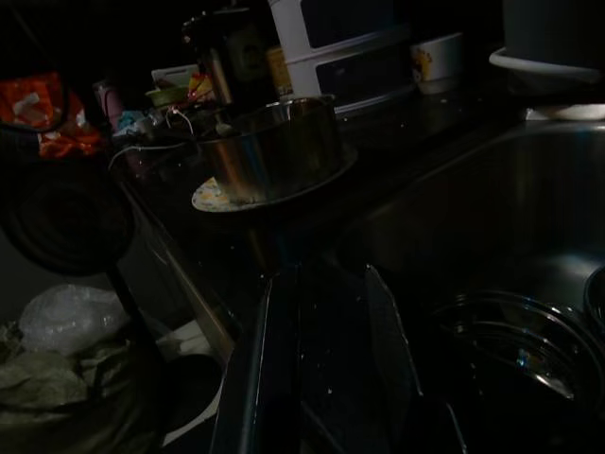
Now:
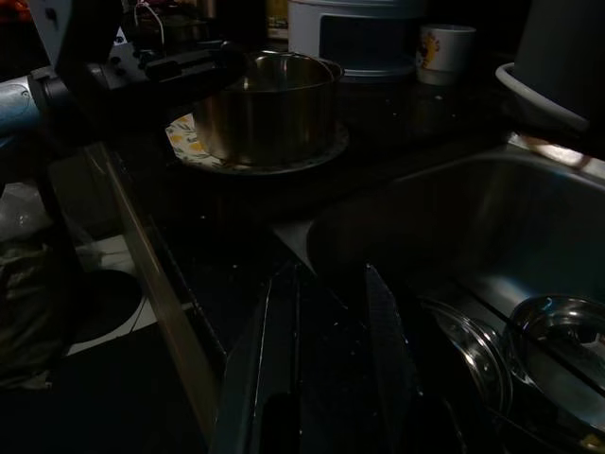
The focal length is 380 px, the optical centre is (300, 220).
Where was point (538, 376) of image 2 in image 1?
out of view
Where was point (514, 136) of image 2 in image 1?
[530, 111]
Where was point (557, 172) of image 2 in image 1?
[580, 130]
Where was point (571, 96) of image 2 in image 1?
[570, 55]
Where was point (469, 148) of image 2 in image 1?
[484, 135]
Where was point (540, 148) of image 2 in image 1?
[560, 113]
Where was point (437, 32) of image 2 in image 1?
[425, 46]
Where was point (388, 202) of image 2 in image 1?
[414, 204]
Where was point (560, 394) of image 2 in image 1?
out of view
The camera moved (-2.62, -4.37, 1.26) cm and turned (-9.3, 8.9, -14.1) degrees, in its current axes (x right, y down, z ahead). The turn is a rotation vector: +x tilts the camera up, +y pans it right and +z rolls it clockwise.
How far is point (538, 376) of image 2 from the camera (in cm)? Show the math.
In image 1: out of view, so can't triangulate
Estimated depth ~ 39.7 cm
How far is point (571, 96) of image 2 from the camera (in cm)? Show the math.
In image 1: (570, 55)
Lens distortion: small
Corrected for the turn = (570, 55) rotated by (9.3, -8.9, 14.1) degrees = (541, 62)
Parallax in y = 62 - 96 = -34 px
Pixels from centre = 62 - 220 = -158 px
Depth = (focal length * move down - pixels from centre * move ahead) / parallax = (380 * (-4.37) - (-158) * 1.26) / (-34) = (-1660.6 - (-199.08)) / (-34) = -1461.52 / (-34) = 43.0 cm
